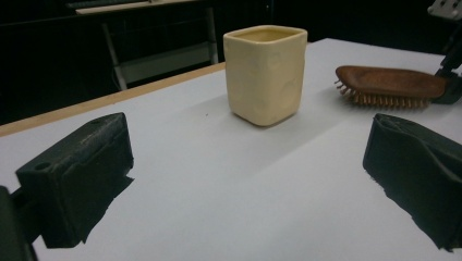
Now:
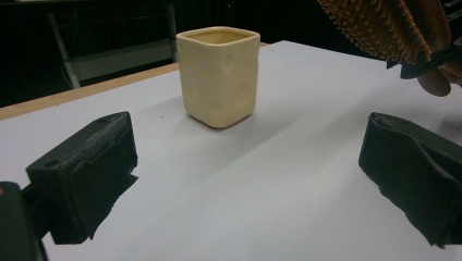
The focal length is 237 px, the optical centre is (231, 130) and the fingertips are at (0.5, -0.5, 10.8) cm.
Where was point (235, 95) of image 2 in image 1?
[281, 93]
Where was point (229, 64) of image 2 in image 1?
[275, 62]
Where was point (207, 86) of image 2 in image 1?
[253, 84]
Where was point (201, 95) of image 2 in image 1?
[246, 93]
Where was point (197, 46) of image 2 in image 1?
[244, 45]
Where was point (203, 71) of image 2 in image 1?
[249, 69]
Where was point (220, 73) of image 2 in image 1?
[266, 71]
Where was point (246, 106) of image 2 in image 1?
[291, 104]
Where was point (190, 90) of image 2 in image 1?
[235, 89]
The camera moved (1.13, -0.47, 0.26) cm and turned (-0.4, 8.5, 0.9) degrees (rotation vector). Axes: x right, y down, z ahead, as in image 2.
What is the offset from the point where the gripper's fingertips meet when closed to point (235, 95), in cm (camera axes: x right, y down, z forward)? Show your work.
In image 1: (281, 93)
Lens distortion: small, but the point shifts too little to triangulate reliably
Depth ~ 28.9 cm
Right of the camera = (x - centre x) * depth / focal length = (235 - 231) * 28.9 / 237 = 0.5 cm
Down from the camera = (y - centre y) * depth / focal length = (95 - 130) * 28.9 / 237 = -4.3 cm
From the fingertips = (right, down, depth) - fingertips = (0.5, -4.3, 28.9) - (0.5, -0.5, 10.8) = (0.0, -3.8, 18.1) cm
Is that point where the fingertips would close? no
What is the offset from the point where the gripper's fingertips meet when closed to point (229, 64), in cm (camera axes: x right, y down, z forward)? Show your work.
In image 1: (275, 62)
Lens distortion: small
With the camera's turn undone = (275, 62) rotated by (0.4, -8.5, -0.9) degrees = (238, 61)
Parallax in x = 238 - 229 = 9 px, too small to triangulate
Depth ~ 26.0 cm
Right of the camera = (x - centre x) * depth / focal length = (229 - 231) * 26.0 / 237 = -0.2 cm
Down from the camera = (y - centre y) * depth / focal length = (64 - 130) * 26.0 / 237 = -7.2 cm
From the fingertips = (right, down, depth) - fingertips = (-0.2, -7.2, 26.0) - (0.5, -0.5, 10.8) = (-0.7, -6.7, 15.2) cm
Is that point where the fingertips would close? no
